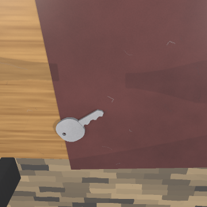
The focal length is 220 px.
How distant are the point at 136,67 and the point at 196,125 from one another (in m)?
0.09

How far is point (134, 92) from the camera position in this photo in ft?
0.65

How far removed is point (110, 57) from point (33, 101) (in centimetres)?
8.6

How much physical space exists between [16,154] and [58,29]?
0.494ft

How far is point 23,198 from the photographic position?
1328mm

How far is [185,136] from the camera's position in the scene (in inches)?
8.63

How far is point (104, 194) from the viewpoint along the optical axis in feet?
4.15

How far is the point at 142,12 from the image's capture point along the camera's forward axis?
162mm

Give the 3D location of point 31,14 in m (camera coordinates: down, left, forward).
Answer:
(-0.068, 0.055, 0.170)

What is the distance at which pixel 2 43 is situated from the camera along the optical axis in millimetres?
184

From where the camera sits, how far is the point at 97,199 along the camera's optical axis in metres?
1.29

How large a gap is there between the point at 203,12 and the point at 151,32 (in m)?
0.04

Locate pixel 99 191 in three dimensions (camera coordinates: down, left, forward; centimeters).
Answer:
(50.7, 2.1, 125.5)

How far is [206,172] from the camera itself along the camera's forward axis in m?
1.13

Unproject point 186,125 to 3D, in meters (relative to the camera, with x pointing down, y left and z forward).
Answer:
(0.021, -0.082, 0.212)

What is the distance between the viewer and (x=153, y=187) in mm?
1211
